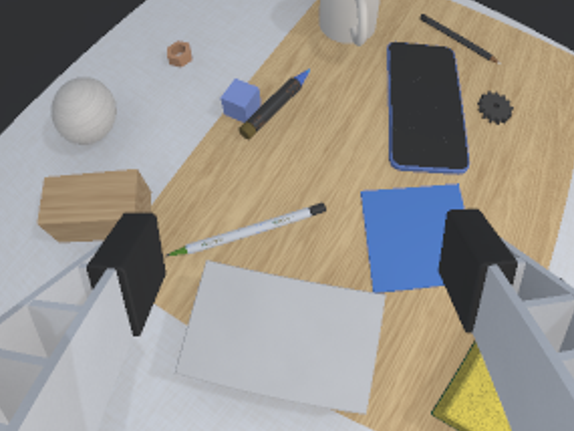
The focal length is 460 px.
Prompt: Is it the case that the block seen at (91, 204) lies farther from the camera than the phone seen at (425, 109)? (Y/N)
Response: N.

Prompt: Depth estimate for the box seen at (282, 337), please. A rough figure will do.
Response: Around 31 cm.

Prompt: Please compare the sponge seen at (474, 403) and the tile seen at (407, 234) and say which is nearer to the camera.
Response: The sponge.

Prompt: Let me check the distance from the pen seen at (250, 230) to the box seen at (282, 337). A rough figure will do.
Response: Around 11 cm.

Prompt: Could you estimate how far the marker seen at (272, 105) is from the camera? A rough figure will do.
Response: Around 43 cm.

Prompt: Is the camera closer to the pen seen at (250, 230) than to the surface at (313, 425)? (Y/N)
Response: N.

